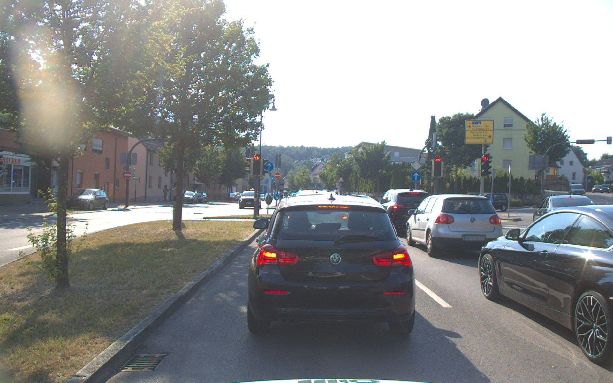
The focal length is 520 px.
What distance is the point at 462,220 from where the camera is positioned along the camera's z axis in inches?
473

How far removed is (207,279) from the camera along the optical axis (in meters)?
8.33

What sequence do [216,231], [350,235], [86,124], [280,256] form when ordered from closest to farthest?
[350,235]
[280,256]
[86,124]
[216,231]

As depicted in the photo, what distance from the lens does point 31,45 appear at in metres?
6.39

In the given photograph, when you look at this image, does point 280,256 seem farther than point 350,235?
Yes

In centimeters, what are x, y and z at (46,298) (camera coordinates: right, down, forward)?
(-334, 132, 649)

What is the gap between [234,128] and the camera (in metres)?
16.3

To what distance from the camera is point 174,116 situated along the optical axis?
16.9 metres

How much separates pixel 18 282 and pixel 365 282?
5.58 metres

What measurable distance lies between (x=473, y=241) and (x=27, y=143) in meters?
29.3

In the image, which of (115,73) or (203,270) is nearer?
(115,73)

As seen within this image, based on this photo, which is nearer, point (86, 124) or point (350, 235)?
point (350, 235)

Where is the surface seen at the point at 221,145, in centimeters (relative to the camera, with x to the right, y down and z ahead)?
(-309, -142, 1771)

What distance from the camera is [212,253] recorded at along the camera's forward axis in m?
11.1

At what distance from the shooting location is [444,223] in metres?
12.1

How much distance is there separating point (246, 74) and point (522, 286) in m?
10.4

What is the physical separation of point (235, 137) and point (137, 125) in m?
4.27

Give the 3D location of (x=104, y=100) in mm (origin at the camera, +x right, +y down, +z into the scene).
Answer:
(-2659, -1075, 6616)

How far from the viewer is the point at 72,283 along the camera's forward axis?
7.23 meters

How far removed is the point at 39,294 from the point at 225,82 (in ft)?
39.6

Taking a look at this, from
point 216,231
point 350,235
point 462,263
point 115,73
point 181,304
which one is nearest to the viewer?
point 350,235

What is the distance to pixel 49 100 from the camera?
234 inches

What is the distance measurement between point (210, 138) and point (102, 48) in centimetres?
942
